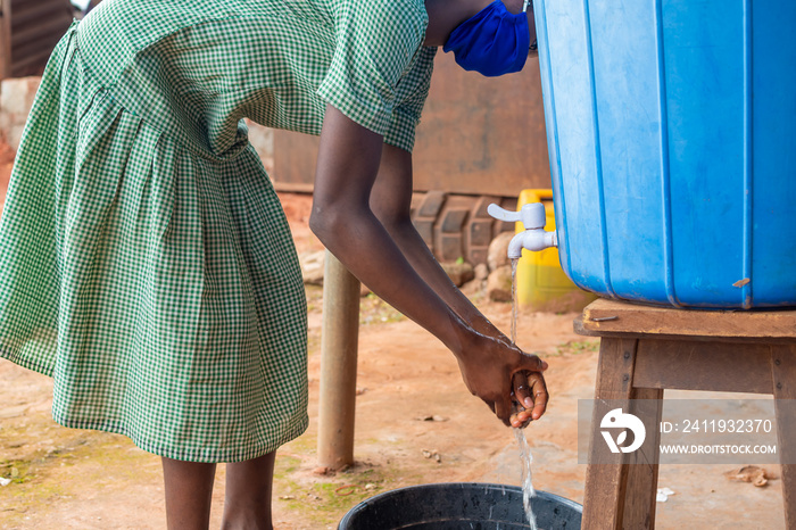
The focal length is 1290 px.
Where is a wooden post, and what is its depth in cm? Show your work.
Location: (337, 366)
Opposite edges: (334, 469), (339, 262)
Apparent size = √((339 - 334)² + (469 - 262)²) = 207 px
Actual size ≈ 43.8 cm
Depth = focal length · actual size / apparent size = 1290 · 43.8 / 207 = 273.0 cm
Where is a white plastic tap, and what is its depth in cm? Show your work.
Location: (531, 226)
Opposite edges: (492, 204), (556, 246)
Apparent size = √((556 - 492)² + (246 - 204)²) = 77 px
Actual size ≈ 10.9 cm
Depth = focal length · actual size / apparent size = 1290 · 10.9 / 77 = 182.6 cm
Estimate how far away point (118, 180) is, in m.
1.89
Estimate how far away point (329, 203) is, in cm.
167.9
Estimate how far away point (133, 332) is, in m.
1.93
